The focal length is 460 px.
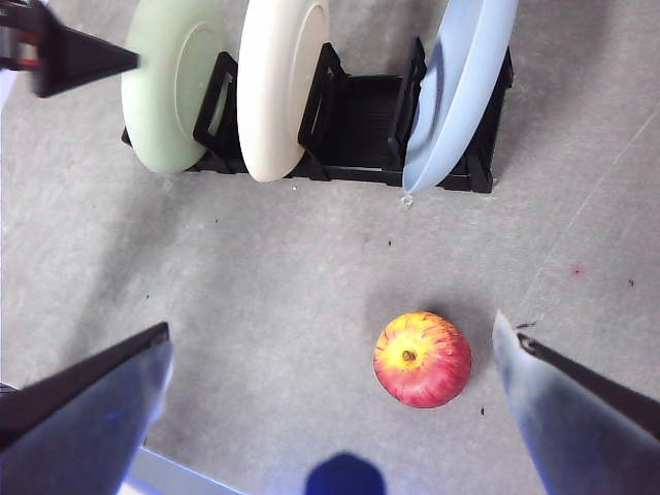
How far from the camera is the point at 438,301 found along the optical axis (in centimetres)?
40.8

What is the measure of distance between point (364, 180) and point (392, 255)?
0.086 metres

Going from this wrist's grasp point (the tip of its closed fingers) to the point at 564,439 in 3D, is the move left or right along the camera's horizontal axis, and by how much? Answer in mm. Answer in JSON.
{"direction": "right", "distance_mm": 28}

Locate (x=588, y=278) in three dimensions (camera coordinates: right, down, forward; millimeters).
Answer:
(195, 26, 365)

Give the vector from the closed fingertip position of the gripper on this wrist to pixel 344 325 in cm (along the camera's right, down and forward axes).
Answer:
(0.6, 4.9, 30.5)

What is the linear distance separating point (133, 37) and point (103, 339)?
35.3cm

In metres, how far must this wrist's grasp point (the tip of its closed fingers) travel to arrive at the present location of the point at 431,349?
0.218

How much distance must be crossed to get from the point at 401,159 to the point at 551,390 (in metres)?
0.323

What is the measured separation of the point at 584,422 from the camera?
0.079m

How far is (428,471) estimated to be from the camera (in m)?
0.065

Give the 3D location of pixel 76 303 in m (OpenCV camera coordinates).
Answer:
(-0.335, 0.074, 0.600)

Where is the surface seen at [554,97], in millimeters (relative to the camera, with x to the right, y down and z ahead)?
(192, -132, 416)

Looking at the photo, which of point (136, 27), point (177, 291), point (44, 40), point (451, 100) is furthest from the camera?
point (177, 291)

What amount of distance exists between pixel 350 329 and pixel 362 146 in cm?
18.7

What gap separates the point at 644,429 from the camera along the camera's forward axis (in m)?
0.067

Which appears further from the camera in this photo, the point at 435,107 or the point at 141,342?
the point at 435,107

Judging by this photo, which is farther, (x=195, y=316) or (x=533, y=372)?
(x=195, y=316)

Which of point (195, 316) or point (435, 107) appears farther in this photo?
point (195, 316)

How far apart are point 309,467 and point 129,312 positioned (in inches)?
11.38

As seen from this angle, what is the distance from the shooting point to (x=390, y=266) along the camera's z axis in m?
0.436

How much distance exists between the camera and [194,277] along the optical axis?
53.0 cm

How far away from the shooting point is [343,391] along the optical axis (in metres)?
0.420

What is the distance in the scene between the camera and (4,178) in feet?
2.476

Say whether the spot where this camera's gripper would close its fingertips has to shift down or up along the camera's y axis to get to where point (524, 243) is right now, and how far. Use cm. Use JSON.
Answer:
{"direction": "up", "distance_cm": 2.8}

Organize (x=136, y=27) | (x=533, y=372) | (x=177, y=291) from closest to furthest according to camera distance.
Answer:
(x=533, y=372)
(x=136, y=27)
(x=177, y=291)

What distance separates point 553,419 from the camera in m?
0.089

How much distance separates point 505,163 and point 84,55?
35.1 centimetres
